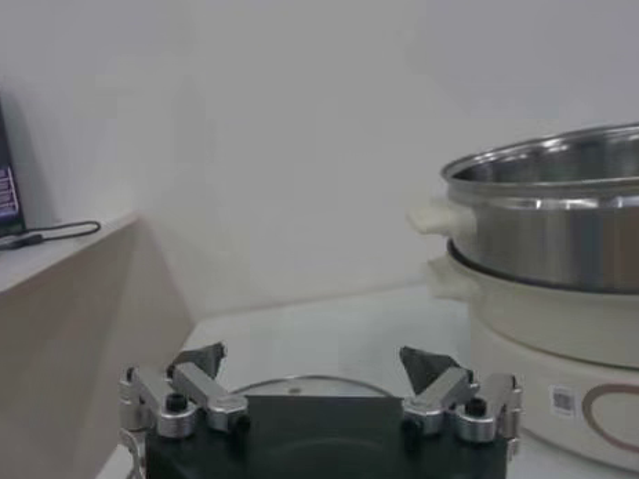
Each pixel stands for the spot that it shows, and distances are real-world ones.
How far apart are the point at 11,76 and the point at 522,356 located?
0.852 metres

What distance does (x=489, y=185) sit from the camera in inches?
13.62

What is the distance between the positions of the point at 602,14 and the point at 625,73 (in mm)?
89

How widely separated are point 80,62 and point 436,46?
0.564 m

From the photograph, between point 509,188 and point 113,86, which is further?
point 113,86

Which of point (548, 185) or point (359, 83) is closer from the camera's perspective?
point (548, 185)

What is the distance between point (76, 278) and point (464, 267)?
2.250 ft

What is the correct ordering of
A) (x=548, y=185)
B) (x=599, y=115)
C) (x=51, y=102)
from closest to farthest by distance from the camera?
(x=548, y=185) → (x=599, y=115) → (x=51, y=102)

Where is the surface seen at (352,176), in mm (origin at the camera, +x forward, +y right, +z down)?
(726, 52, -100)

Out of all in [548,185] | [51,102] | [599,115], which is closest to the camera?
[548,185]

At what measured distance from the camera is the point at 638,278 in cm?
29.3

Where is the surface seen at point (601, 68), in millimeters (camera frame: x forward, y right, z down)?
(663, 400, -243)

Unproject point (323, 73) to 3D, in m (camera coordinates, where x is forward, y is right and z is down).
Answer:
(0.698, 0.006, -0.253)

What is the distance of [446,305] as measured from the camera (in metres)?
0.661

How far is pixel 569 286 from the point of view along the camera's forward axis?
32.0cm

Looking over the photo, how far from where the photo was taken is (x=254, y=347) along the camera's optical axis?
0.648m

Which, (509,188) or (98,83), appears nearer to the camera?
(509,188)

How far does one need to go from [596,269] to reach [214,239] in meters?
0.582

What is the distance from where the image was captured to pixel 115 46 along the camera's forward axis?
710 mm

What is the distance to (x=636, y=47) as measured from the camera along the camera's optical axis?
2.134 feet

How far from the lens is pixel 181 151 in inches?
28.98

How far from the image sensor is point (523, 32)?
0.665 m

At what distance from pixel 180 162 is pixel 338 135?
0.264m
